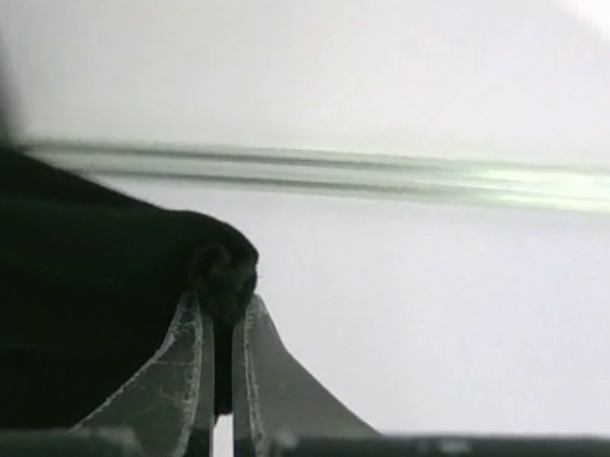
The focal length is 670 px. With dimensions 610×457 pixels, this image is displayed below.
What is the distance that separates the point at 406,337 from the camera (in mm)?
529

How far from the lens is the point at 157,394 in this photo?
0.087 m

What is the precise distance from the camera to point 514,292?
0.562 m

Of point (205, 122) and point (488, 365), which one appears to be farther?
point (205, 122)

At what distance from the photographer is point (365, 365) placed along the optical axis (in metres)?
0.512

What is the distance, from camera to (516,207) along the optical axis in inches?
24.56

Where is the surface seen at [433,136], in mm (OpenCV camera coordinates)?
(111, -81, 600)

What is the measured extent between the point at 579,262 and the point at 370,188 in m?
0.184

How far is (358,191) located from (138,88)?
0.215m

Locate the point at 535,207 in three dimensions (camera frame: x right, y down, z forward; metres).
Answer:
(0.205, -0.020, 0.625)

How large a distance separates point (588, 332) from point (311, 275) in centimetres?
21.7

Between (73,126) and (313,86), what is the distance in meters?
0.220

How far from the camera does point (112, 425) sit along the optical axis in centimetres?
7.7

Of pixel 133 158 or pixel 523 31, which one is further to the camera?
pixel 133 158

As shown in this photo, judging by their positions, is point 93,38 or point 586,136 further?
point 586,136

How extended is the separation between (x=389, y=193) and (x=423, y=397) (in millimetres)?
194

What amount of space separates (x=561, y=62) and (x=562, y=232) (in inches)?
5.91

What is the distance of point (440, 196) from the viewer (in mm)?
621

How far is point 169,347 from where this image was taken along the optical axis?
0.346 feet

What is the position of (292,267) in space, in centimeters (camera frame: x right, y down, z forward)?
(-1.1, 3.2, 56.2)

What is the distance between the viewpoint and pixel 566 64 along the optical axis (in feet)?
1.773
